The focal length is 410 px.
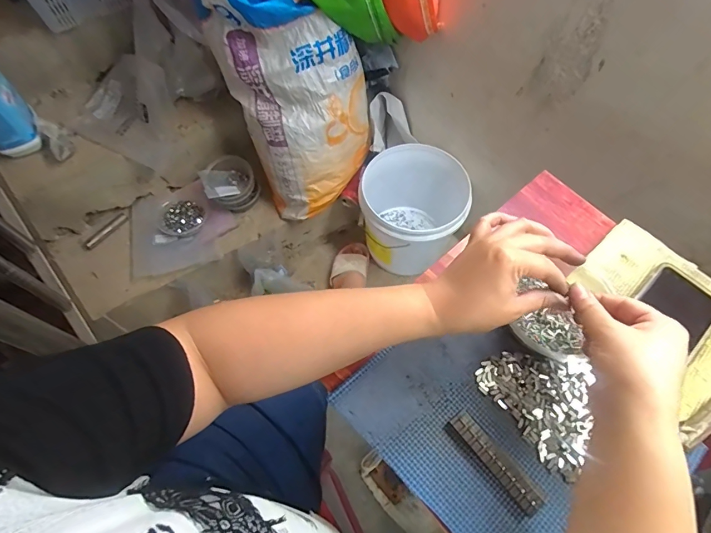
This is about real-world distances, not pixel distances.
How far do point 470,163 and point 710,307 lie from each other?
0.62m

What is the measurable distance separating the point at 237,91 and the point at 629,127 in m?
0.74

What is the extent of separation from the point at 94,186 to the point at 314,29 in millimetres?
667

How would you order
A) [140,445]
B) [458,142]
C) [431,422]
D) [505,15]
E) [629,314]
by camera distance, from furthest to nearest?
[458,142] > [505,15] > [431,422] > [629,314] > [140,445]

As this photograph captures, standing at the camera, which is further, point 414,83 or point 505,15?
point 414,83

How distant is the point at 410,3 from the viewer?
2.488ft

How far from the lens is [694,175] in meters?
0.58

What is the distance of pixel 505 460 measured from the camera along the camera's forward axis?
1.209 ft

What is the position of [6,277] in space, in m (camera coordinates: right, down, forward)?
(-0.632, 0.021, 0.739)

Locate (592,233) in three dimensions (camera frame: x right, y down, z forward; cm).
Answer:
(29.3, -4.1, 50.4)

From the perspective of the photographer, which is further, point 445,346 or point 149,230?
point 149,230

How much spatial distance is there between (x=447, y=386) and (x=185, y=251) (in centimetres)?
85.4

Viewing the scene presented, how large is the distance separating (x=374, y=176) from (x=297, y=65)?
34.4 centimetres

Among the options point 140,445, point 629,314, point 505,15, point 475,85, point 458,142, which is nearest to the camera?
point 140,445

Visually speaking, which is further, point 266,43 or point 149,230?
point 149,230

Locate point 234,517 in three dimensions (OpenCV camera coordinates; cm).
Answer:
(-7.6, 15.8, 25.7)

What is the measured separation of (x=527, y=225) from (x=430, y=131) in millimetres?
775

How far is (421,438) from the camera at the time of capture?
38.3 centimetres

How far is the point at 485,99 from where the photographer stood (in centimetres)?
86.5

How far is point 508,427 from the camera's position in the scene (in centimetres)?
38.9

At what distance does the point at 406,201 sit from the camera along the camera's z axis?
1139 mm

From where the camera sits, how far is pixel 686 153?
57.4 cm

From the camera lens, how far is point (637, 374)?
27.5 cm
